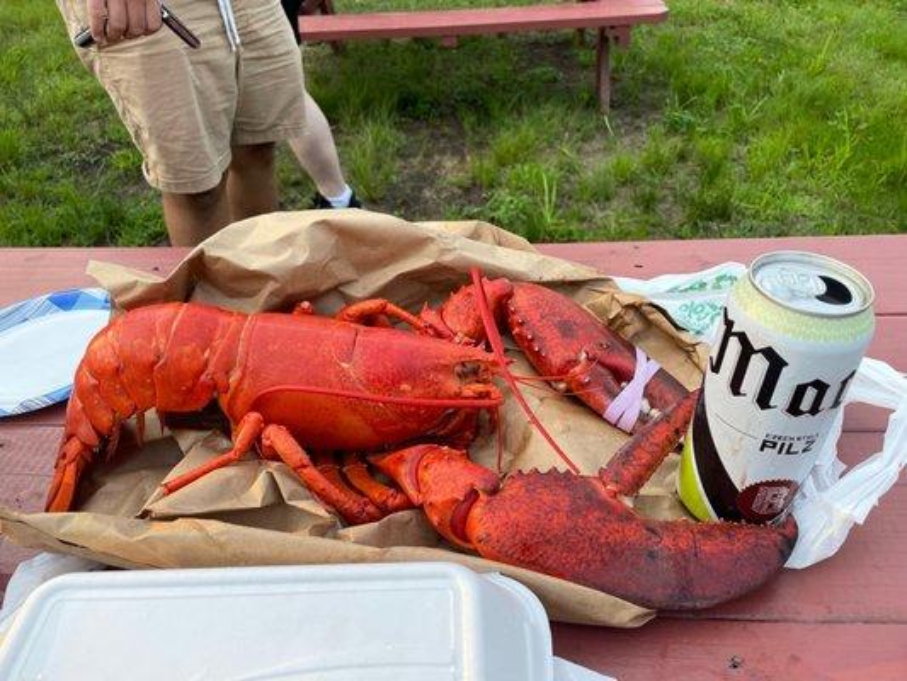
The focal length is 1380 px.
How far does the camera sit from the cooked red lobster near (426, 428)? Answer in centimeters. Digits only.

86.2

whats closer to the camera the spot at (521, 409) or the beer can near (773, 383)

beer can near (773, 383)

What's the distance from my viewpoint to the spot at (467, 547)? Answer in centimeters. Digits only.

74.5

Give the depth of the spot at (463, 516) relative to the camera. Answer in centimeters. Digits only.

74.3

